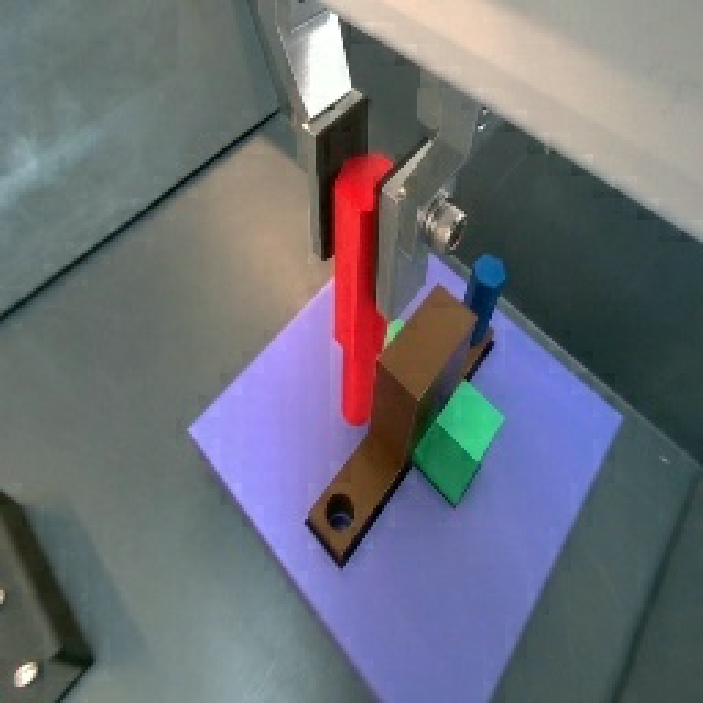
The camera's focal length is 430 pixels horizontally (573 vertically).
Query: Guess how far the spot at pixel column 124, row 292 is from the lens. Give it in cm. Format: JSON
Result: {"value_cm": 43}
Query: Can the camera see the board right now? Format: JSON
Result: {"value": true}
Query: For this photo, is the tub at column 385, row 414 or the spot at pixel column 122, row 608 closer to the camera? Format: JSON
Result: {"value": null}
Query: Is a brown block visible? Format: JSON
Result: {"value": true}
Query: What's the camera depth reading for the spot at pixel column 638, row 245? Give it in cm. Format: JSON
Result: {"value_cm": 33}
